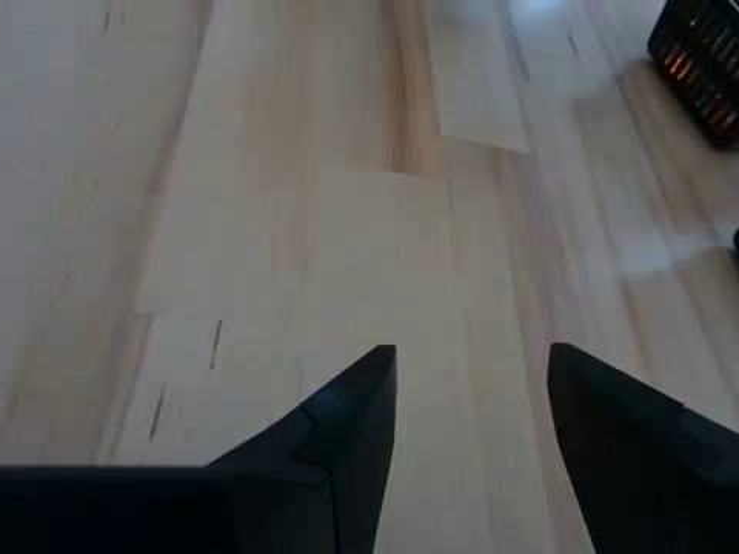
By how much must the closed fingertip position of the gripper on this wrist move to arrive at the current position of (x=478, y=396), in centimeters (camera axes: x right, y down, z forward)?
(0.9, 1.6, 3.6)

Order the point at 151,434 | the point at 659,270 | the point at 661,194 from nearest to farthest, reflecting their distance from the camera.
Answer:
the point at 151,434
the point at 659,270
the point at 661,194

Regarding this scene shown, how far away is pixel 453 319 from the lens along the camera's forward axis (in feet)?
0.509

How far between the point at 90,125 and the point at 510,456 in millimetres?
158

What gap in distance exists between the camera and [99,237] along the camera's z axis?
5.54 inches

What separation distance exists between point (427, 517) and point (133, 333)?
86 millimetres

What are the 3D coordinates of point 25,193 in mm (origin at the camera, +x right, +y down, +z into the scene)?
(-91, -22, 142)

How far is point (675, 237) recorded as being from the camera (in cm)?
20.6

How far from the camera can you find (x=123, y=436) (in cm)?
11.7

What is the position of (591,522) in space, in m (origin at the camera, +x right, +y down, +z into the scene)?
(0.038, 0.042, 0.081)

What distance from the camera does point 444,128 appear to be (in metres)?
0.202

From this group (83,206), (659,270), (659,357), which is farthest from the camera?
(659,270)

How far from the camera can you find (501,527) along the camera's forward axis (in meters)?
0.126

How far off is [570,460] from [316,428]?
51 mm

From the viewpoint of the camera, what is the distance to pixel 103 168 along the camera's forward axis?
0.152m

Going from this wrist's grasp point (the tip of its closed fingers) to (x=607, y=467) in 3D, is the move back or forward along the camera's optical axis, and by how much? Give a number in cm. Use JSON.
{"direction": "back", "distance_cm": 3.3}

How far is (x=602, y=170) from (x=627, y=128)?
44 millimetres

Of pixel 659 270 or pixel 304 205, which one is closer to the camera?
pixel 304 205

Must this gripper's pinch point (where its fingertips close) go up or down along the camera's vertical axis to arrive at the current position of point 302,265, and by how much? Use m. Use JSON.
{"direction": "up", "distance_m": 0.022}

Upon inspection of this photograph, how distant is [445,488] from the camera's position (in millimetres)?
128

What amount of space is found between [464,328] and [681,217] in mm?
137

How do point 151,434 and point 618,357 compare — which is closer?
point 151,434

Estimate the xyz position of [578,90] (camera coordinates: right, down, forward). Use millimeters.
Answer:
(108, -97, 247)

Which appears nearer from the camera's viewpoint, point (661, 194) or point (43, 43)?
point (43, 43)

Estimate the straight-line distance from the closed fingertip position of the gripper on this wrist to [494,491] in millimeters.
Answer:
47

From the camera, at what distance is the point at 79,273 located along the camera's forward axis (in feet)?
0.441

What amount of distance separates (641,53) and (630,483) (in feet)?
1.018
